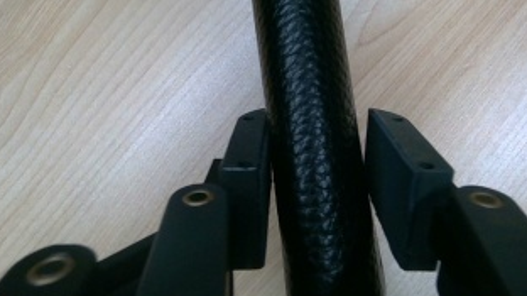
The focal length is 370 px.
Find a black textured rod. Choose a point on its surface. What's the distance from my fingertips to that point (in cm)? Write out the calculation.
Where the fingertips would meet: pixel (315, 143), depth ≈ 11.4 cm
Black textured rod: pixel (321, 197), depth ≈ 8.8 cm
Ahead = object depth - fingertip depth = 8.8 - 11.4 = -2.6 cm
Right of the fingertips ≈ -0.1 cm
Down from the fingertips ≈ 1.1 cm
Distance = sqrt(ahead^2 + right^2 + down^2) = sqrt((-2.6)^2 + (-0.1)^2 + 1.1^2) = 2.8 cm
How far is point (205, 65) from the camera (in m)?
0.182
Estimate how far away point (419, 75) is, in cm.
17.0
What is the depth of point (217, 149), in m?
0.175
